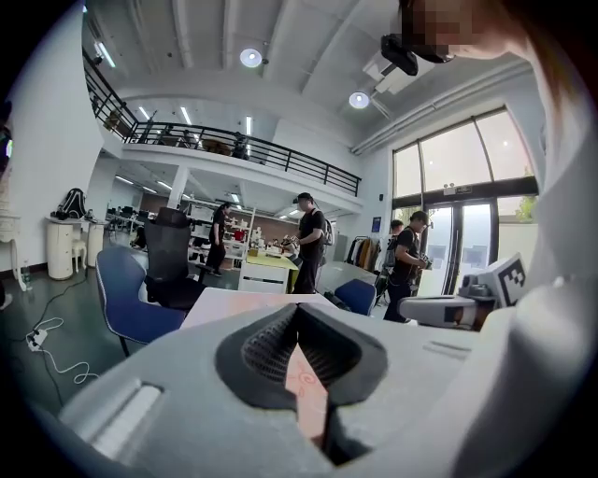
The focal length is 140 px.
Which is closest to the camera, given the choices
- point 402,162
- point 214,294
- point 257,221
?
point 214,294

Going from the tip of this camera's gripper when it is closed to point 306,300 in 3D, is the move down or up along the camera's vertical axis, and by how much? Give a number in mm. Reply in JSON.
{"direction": "down", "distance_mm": 327}

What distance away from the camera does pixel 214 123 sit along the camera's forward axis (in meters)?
4.518

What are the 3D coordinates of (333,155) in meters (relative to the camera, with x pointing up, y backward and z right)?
(2.742, -4.382, 1.197)

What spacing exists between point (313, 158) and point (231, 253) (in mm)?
3654

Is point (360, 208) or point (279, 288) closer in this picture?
point (279, 288)

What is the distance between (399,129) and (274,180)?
12.959ft

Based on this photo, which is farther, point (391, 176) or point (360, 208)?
point (360, 208)

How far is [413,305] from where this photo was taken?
144 millimetres

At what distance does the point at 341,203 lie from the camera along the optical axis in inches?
167.02

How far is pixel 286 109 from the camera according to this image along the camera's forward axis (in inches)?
148.00

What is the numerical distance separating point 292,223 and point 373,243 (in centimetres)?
541.5

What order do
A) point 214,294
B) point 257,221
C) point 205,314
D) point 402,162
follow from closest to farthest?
point 205,314
point 214,294
point 402,162
point 257,221

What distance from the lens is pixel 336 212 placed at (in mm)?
5243

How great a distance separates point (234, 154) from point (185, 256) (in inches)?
142.06

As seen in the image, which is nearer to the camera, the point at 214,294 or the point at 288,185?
the point at 214,294

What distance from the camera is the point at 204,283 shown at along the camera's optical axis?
2305mm

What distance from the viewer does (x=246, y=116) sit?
166.87 inches

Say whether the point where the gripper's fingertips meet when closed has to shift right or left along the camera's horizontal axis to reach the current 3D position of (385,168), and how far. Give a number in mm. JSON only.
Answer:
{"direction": "right", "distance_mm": 2641}

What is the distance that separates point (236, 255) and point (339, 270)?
264.0 cm

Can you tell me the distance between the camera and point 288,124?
13.012 feet

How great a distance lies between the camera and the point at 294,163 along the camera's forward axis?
3847 millimetres

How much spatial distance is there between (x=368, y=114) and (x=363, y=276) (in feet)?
16.816

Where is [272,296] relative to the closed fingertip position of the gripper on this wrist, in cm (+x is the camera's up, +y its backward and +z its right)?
(-29.2, -64.3, -15.3)

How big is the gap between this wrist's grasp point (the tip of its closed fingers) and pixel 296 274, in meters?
1.706

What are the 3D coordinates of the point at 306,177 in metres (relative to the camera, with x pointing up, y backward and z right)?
(1.753, -4.106, 0.269)

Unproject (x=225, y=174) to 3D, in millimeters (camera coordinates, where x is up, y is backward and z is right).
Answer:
(1519, -3112, -1789)
